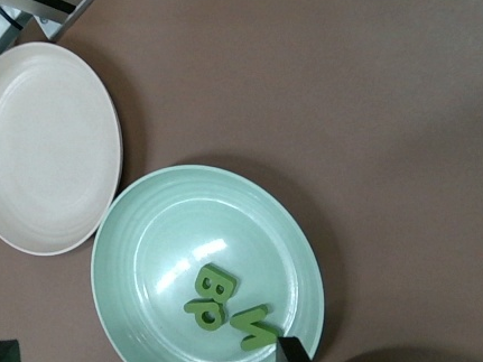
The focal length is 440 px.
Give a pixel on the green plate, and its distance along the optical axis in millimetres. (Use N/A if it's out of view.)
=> (155,241), 377 millimetres
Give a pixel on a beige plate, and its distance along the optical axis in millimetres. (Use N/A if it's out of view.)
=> (39,146), 429 millimetres
